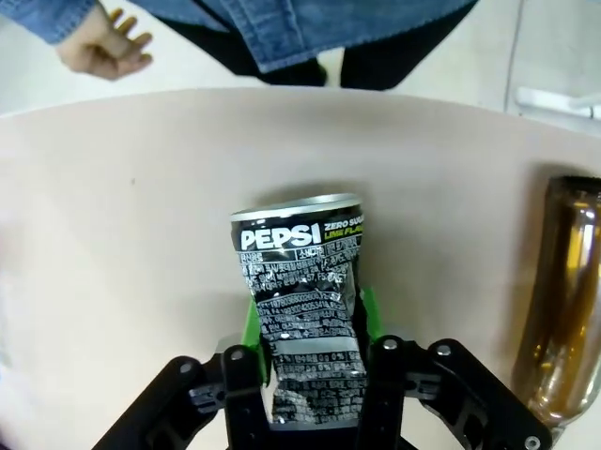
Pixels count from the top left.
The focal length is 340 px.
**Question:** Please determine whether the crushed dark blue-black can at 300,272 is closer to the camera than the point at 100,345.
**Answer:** yes

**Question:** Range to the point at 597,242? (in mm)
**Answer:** 102 mm

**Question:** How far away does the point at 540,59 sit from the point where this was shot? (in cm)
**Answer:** 75.2 cm

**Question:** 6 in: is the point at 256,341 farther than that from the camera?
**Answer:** no

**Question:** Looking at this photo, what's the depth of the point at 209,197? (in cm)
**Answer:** 15.8 cm

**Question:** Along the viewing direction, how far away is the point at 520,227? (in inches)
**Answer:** 5.7 in

